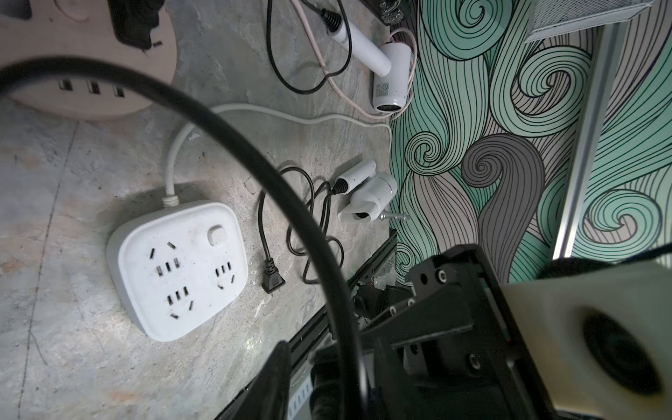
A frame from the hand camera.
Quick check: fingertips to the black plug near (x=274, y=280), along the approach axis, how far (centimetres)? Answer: 17.1 centimetres from the fingertips.
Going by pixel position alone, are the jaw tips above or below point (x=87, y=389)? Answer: The jaw tips appear above point (x=87, y=389) in the camera image.
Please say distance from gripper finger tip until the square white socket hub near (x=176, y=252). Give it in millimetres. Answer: approx 159 millimetres
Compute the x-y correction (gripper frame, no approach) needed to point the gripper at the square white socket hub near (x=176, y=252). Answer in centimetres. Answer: It's 12.5 centimetres to the left and 2.4 centimetres down.
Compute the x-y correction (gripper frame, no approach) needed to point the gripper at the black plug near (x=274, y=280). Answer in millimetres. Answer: The alignment correction needed for the black plug near (x=274, y=280) in the end effector's frame is 73 millimetres to the left and 119 millimetres down.
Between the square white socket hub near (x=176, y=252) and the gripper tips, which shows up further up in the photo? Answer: In the photo, the square white socket hub near (x=176, y=252) appears further up.
